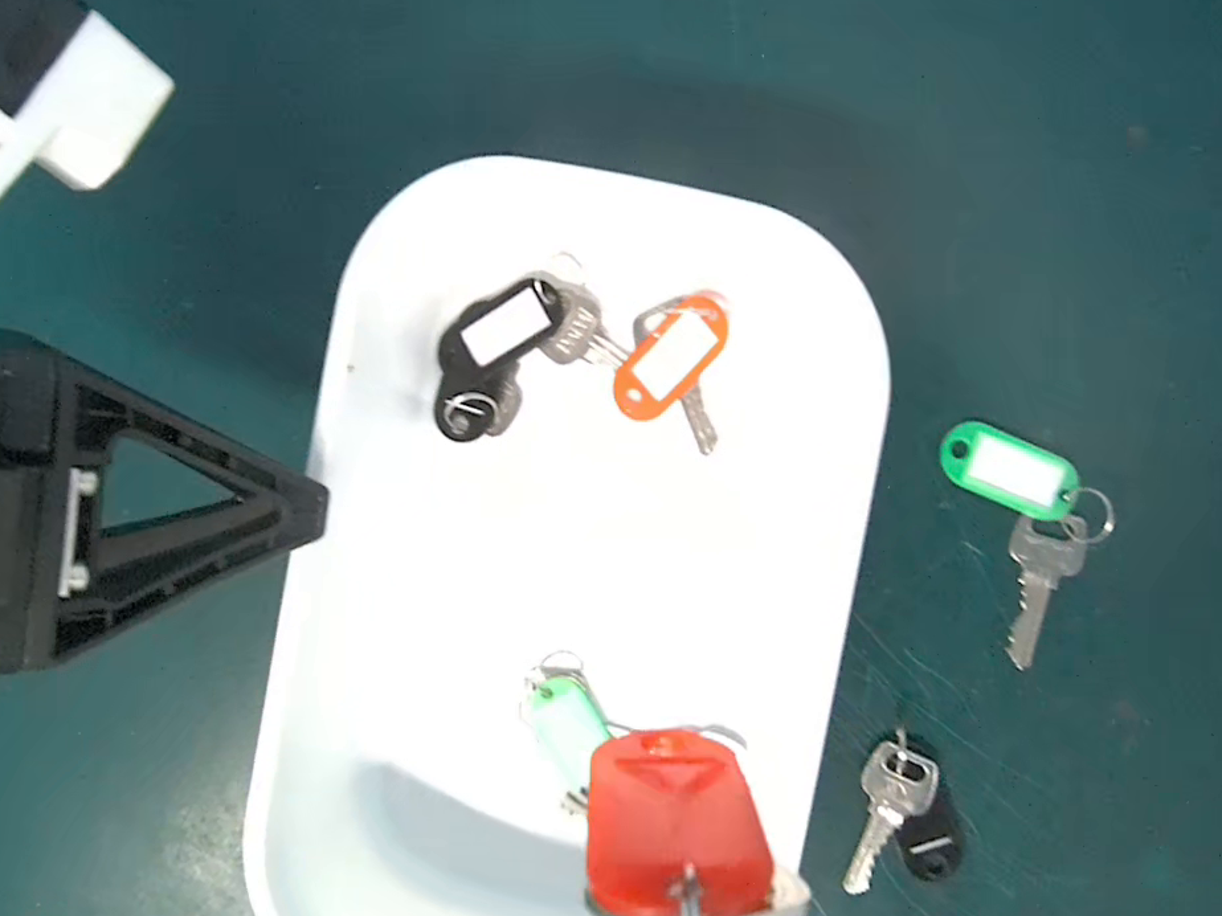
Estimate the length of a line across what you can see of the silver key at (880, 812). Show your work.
Physical size ≈ 4.4 cm
Edges: (850, 862), (918, 753)
Size in the image = √((918 - 850)² + (862 - 753)²) = 128 px
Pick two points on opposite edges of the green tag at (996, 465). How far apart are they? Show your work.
Physical size ≈ 4.8 cm
Edges: (941, 443), (1074, 497)
Size in the image = √((1074 - 941)² + (497 - 443)²) = 144 px
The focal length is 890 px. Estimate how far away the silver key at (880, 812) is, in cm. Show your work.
Depth = focal length × physical size / size in the image = 890 × 4.4 / 128 = 30.6 cm
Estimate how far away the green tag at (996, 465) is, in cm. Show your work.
Depth = focal length × physical size / size in the image = 890 × 4.8 / 144 = 29.7 cm
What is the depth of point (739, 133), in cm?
32.2
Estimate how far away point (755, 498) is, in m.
0.318
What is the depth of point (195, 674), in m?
0.339
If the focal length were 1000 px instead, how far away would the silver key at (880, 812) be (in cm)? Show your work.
Depth = focal length × physical size / size in the image = 1000 × 4.4 / 128 = 34.4 cm
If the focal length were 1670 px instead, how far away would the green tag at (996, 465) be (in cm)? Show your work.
Depth = focal length × physical size / size in the image = 1670 × 4.8 / 144 = 55.7 cm
